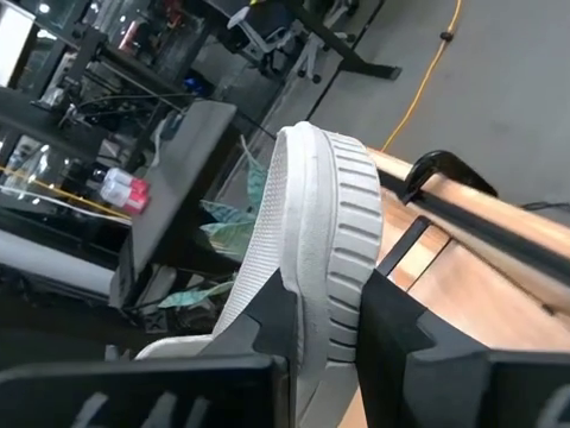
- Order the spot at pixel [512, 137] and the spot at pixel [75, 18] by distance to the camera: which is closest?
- the spot at pixel [512, 137]
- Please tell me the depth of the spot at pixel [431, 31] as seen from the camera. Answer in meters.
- 2.09 metres
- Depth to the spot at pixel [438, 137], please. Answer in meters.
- 1.71 metres
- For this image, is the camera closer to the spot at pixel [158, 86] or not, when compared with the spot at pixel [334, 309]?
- no
